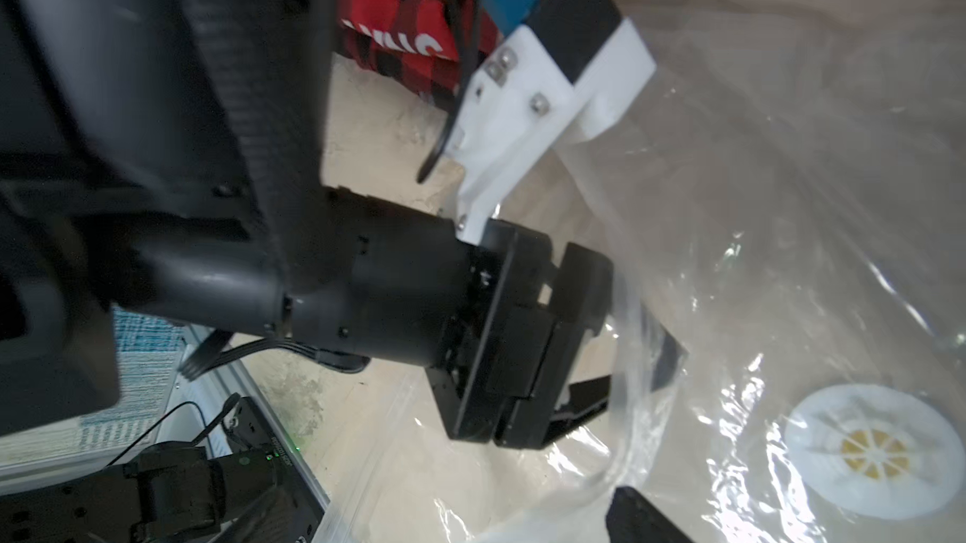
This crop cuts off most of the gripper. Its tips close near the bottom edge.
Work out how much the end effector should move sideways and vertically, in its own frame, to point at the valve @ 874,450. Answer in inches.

right: 7.7in, then down: 1.5in

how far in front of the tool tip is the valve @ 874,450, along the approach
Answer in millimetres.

61mm

